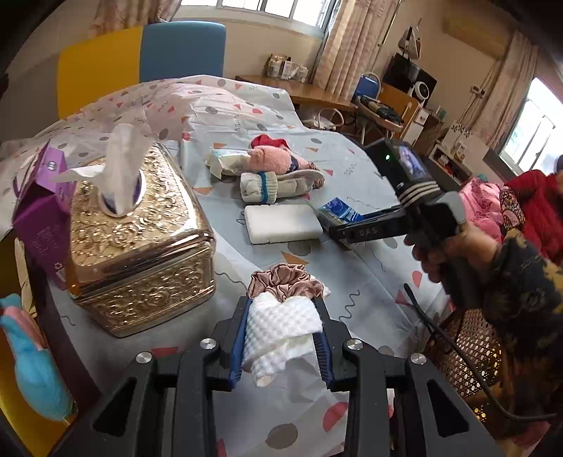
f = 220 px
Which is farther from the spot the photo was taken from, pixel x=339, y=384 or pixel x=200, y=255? pixel x=200, y=255
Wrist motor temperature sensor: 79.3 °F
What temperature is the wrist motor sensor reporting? The wrist motor sensor reports 79.3 °F.
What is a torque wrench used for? A torque wrench is used to tighten bolts or nuts to a specific torque.
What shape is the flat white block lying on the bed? A flat rectangular block
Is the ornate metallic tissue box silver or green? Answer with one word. Gold
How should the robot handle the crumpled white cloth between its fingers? Grip it firmly enough that it doesn't slip, and lift it slowly so it doesn't snag.
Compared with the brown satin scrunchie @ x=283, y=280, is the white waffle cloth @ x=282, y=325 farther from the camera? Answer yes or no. no
